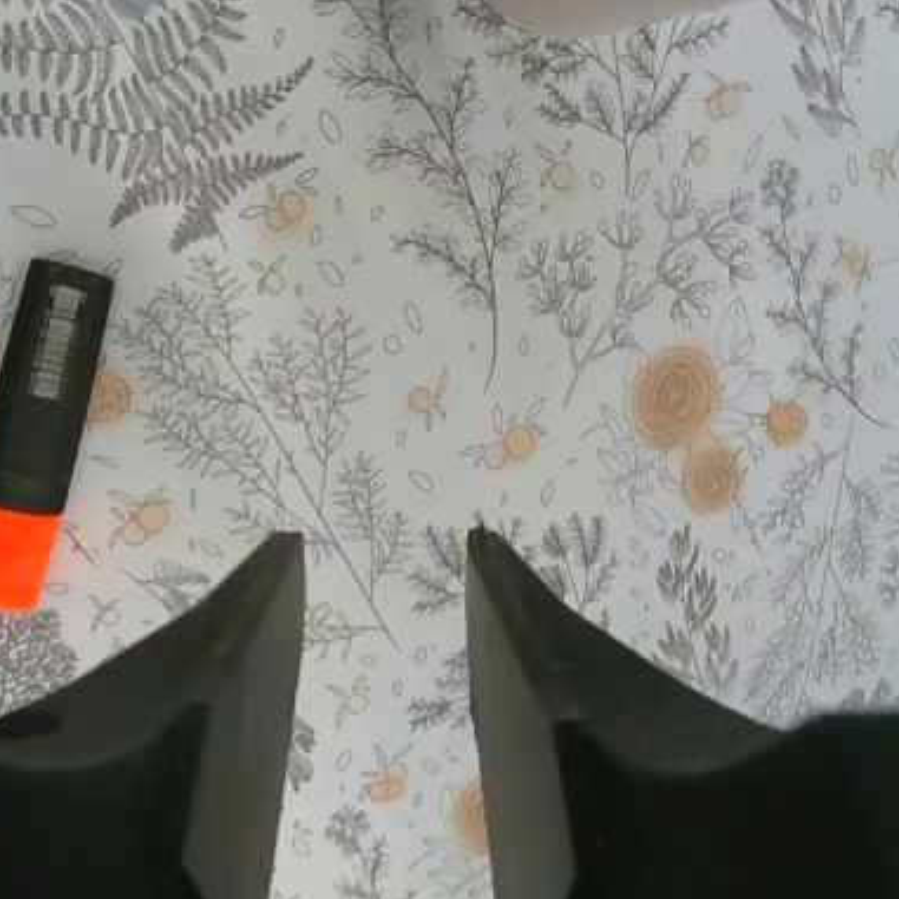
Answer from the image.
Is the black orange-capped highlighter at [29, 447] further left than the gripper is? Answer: yes
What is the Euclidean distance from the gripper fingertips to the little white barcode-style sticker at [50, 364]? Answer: 15.6 cm
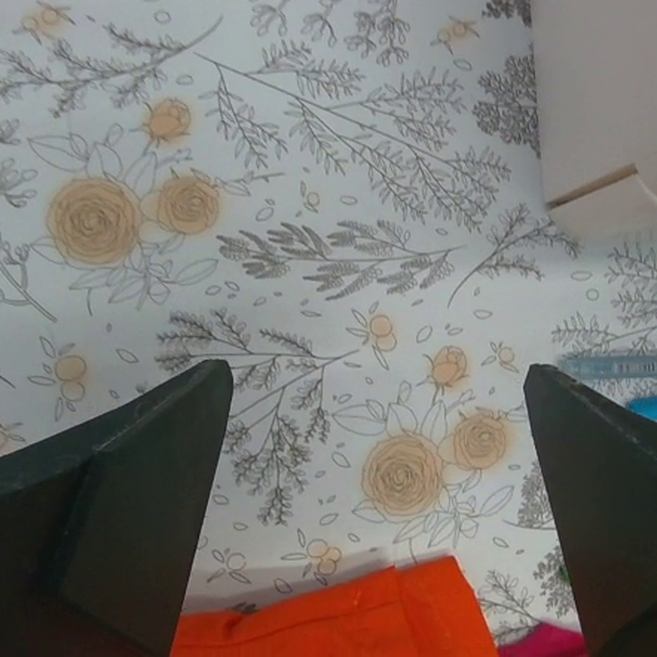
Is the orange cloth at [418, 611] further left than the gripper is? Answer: no
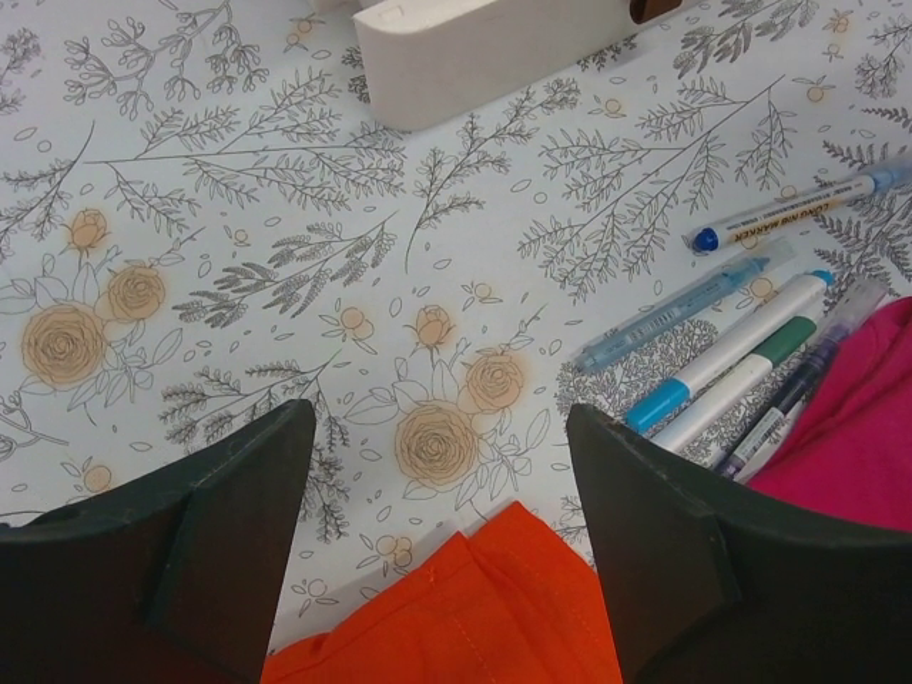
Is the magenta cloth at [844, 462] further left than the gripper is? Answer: no
